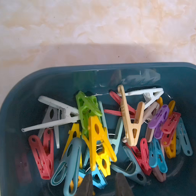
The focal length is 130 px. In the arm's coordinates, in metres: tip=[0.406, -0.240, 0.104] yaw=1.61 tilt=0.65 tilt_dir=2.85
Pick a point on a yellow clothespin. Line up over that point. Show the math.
Yellow clothespin: at (98, 142)
Spot straight below the gripper: (89, 163)
Gap right in the picture ≈ 0.011 m
Gap up in the picture ≈ 0.023 m
Picture right, in the arm's axes = (cos(yaw), sin(yaw)) = (cos(1.61), sin(1.61)) = (-0.039, 0.999)
Picture up, in the arm's axes = (-sin(yaw), cos(yaw)) = (-0.999, -0.039)
Move = gap right × picture right + gap up × picture up = 0.011 × (-0.039, 0.999) + 0.023 × (-0.999, -0.039) = (-0.023, 0.010) m
New position = tip + move = (0.406, -0.240) + (-0.023, 0.010) = (0.383, -0.230) m
Length of the move = √((-0.023)² + 0.010²) = 0.025 m
Lined up to begin with (within 0.02 m)? 0.025 ≥ 0.02, so no
